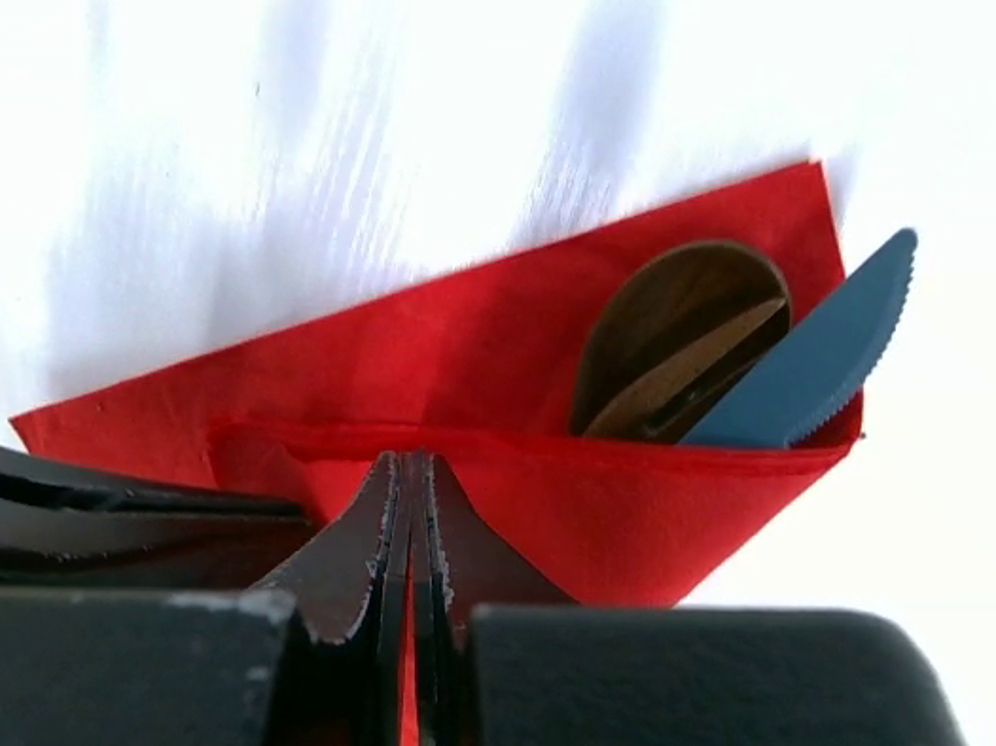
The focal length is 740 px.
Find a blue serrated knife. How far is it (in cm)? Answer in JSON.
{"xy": [815, 370], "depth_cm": 12.8}
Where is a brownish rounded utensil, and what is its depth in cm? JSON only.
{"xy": [693, 319], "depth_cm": 13.9}
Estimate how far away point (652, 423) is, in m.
0.144
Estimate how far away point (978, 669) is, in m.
0.147
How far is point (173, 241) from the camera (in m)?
0.179
